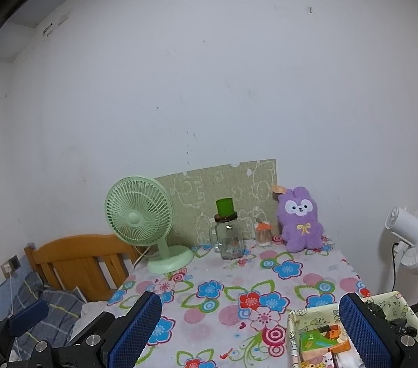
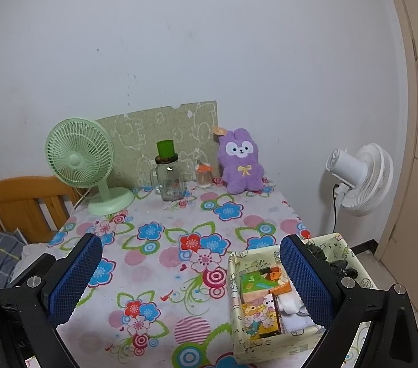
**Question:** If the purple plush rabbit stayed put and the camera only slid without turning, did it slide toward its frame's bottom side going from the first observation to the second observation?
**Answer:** yes

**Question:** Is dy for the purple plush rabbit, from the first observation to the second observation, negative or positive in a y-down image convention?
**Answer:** negative

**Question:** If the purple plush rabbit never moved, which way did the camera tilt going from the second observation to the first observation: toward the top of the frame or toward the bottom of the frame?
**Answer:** toward the top of the frame

